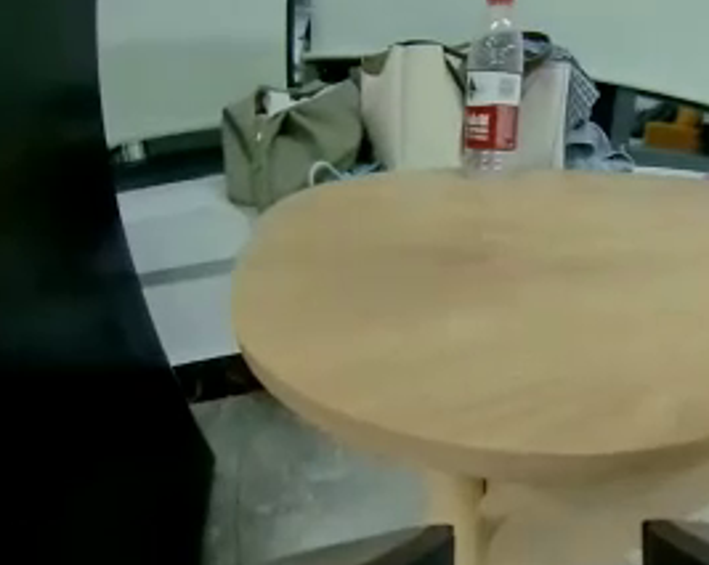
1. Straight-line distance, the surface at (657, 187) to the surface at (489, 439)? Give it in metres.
0.53
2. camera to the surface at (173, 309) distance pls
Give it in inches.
31
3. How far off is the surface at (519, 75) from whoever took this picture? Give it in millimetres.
402
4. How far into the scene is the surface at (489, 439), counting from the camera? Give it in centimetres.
12
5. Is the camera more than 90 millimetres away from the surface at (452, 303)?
yes
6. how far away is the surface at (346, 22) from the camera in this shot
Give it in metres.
0.85
